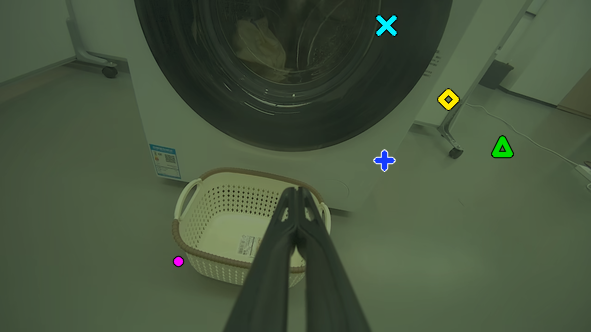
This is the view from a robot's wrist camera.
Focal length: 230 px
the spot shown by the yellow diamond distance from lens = 112.6 cm
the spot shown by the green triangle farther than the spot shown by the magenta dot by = 86.2 cm
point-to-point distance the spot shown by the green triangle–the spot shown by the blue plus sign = 136.1 cm
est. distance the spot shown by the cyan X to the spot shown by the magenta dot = 61.7 cm
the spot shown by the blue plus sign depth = 53.2 cm
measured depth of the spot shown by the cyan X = 35.6 cm
